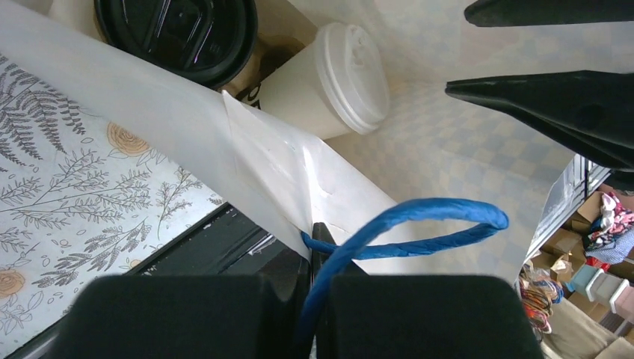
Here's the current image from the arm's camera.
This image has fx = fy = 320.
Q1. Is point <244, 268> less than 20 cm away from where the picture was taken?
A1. Nope.

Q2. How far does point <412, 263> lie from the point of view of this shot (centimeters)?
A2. Approximately 21.7 cm.

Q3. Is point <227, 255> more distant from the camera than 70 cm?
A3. Nope.

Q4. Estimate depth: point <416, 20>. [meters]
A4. It's about 0.223 m away.

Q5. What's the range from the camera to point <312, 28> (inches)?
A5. The camera is 11.1 in from point <312, 28>.

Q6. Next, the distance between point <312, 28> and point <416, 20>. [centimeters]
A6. ~9.7 cm

